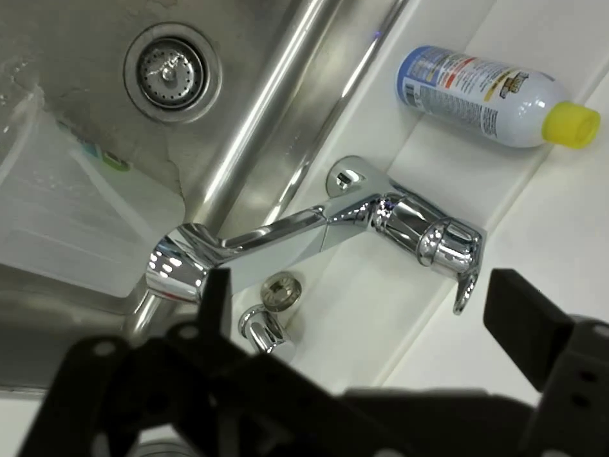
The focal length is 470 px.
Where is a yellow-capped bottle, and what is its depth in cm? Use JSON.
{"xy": [501, 98], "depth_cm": 41.2}
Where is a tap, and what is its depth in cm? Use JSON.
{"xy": [372, 205], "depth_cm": 45.7}
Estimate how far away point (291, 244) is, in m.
0.373
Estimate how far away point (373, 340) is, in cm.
53.0
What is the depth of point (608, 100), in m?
0.424
